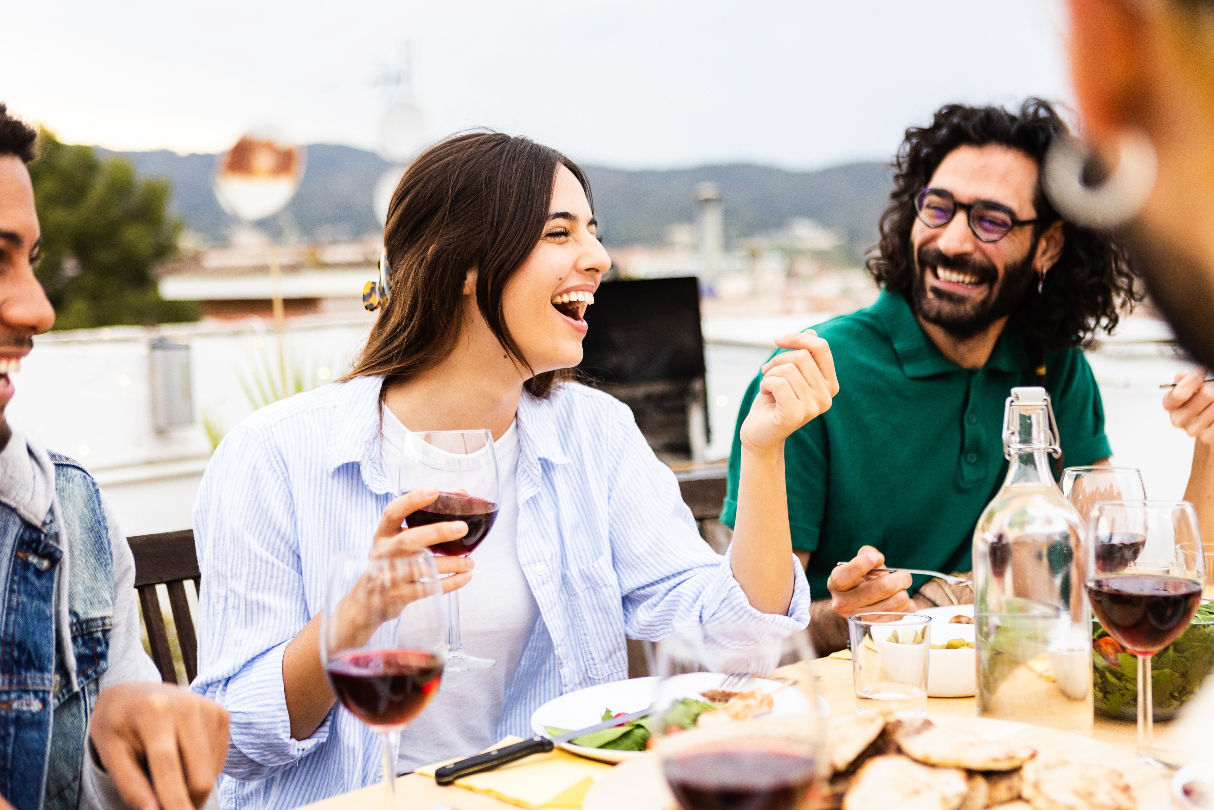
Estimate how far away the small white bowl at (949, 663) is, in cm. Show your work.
Edge pixels: (945, 606), (947, 696)
Physical span ~ 12.2 cm
Span in the image = sqrt((947 - 945)**2 + (696 - 606)**2) = 90 px
Focal length ~ 1000 px
Depth = focal length * physical span / span in the image = 1000 * 12.2 / 90 = 135.6 cm
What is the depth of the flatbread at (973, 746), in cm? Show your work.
Edge pixels: (895, 730), (1022, 765)
Physical span ~ 11.9 cm
Span in the image = sqrt((1022 - 895)**2 + (765 - 730)**2) = 132 px
Depth = focal length * physical span / span in the image = 1000 * 11.9 / 132 = 90.2 cm
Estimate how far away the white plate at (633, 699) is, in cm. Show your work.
Edge pixels: (531, 716), (719, 678)
Physical span ~ 25.6 cm
Span in the image = sqrt((719 - 531)**2 + (716 - 678)**2) = 192 px
Depth = focal length * physical span / span in the image = 1000 * 25.6 / 192 = 133.3 cm
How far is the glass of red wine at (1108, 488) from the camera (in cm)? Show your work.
Edge pixels: (1062, 491), (1145, 492)
Physical span ~ 12.1 cm
Span in the image = sqrt((1145 - 1062)**2 + (492 - 491)**2) = 83 px
Depth = focal length * physical span / span in the image = 1000 * 12.1 / 83 = 145.8 cm
